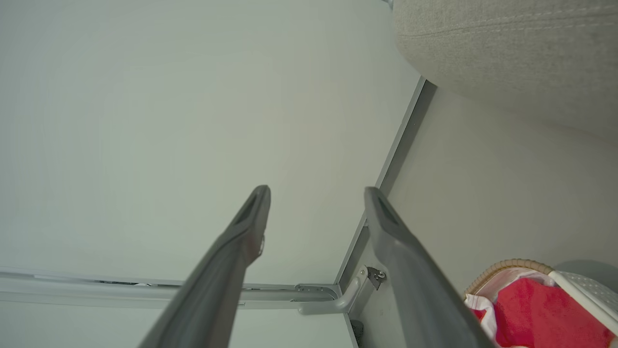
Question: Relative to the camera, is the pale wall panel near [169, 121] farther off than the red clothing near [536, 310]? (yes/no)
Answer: Yes.

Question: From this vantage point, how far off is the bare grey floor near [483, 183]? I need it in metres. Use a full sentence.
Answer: From the viewpoint of this photo, the bare grey floor near [483, 183] is 0.504 m away.

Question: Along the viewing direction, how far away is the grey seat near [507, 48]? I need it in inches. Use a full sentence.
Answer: The grey seat near [507, 48] has a depth from the camera of 7.1 in.

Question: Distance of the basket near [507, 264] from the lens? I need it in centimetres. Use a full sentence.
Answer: The basket near [507, 264] is at a depth of 29.5 cm.

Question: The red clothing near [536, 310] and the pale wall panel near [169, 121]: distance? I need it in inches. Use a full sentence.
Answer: A string stretched from the red clothing near [536, 310] to the pale wall panel near [169, 121] would measure 29.6 in.

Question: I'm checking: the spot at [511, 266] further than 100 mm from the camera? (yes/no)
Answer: Yes.

